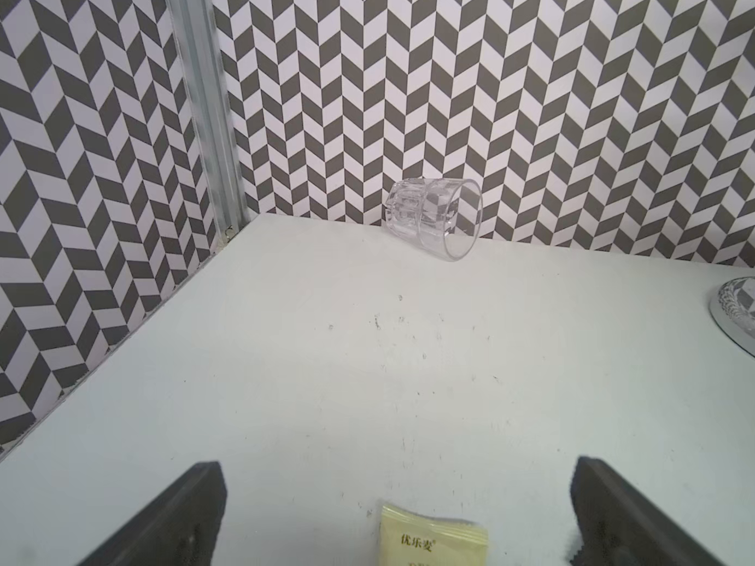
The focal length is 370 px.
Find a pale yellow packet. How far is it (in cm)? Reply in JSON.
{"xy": [435, 537], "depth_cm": 19.9}
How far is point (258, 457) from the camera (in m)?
0.24
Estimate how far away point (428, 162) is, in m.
0.48
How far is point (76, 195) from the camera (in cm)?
32.2
